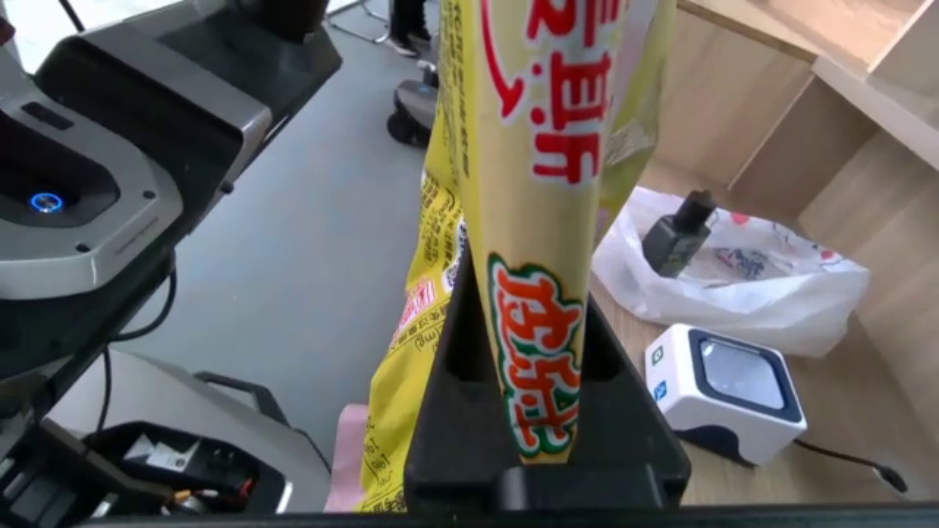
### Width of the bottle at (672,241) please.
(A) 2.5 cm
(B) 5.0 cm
(B)

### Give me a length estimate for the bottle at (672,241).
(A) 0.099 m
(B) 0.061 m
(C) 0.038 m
(A)

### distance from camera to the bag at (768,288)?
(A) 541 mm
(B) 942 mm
(A)

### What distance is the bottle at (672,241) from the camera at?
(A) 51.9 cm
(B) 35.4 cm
(A)

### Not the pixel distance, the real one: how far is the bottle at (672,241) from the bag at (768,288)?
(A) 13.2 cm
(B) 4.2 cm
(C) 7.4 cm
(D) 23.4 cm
(A)

